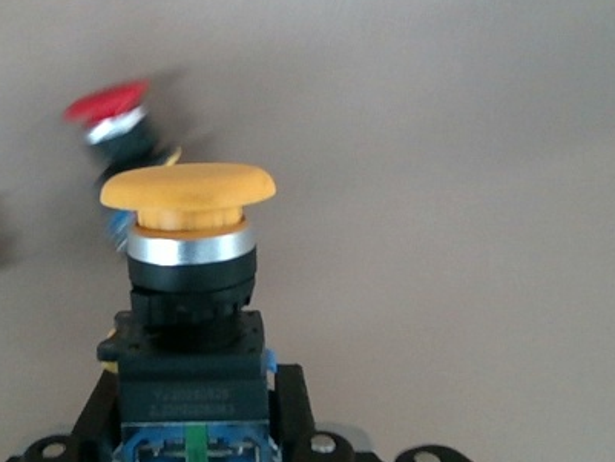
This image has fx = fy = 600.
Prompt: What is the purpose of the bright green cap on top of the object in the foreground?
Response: The cap on the foreground object is yellow-orange rather than green.

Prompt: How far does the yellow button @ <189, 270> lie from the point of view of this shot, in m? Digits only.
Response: 0.13

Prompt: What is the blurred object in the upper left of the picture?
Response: A red mushroom-head push button.

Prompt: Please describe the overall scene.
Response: A yellow-orange mushroom-head push button with a silver collar and a black body stands in the foreground, between black parts at the bottom of the picture. Behind it, a blurred red push button is tilted to one side. The background is a plain greyish-beige surface.

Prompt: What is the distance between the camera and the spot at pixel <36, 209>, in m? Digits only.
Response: 0.31

